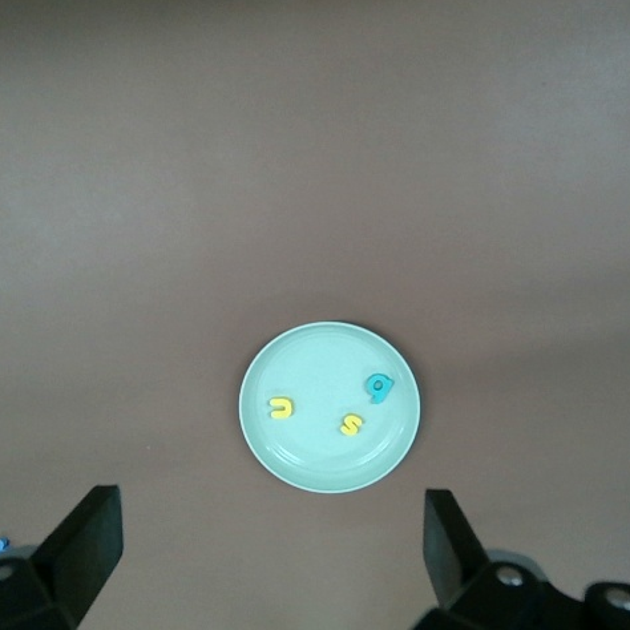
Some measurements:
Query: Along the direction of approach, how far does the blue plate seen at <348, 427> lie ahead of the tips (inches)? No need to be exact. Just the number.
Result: 16
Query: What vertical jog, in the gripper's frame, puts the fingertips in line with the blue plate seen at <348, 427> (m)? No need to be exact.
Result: 0.12 down
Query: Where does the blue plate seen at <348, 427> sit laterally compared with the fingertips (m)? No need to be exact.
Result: 0.06 to the right
